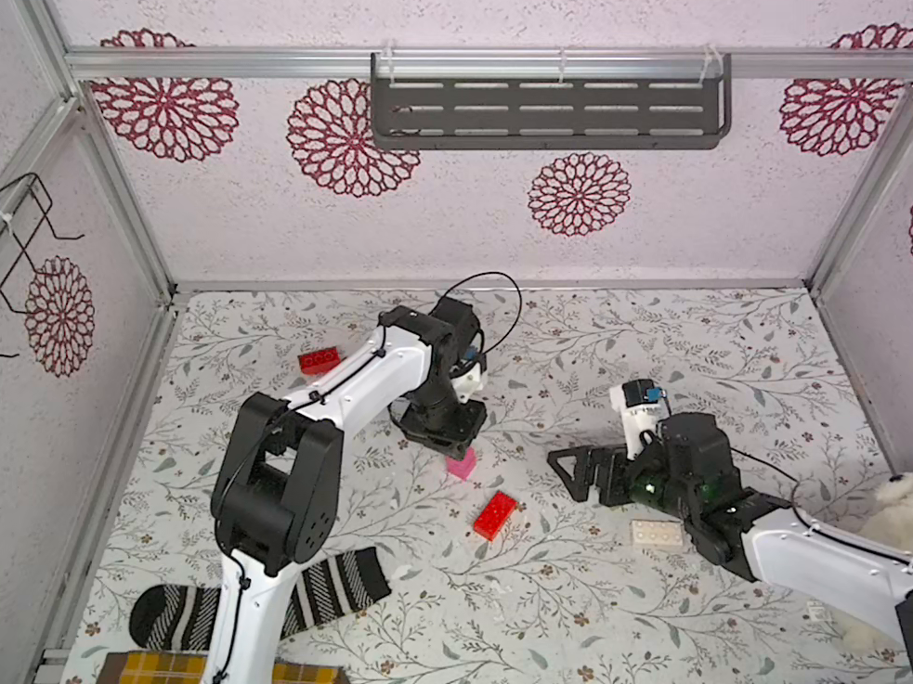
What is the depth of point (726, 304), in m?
1.217
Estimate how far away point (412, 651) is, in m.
0.843
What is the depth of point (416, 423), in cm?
85.2
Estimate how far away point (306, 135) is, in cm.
105.9
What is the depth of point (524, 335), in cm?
117.0
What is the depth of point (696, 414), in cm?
72.7
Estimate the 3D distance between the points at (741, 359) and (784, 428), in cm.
13.8
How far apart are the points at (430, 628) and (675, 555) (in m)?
0.337
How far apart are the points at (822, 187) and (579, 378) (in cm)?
51.0
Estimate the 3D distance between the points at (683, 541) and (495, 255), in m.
0.582
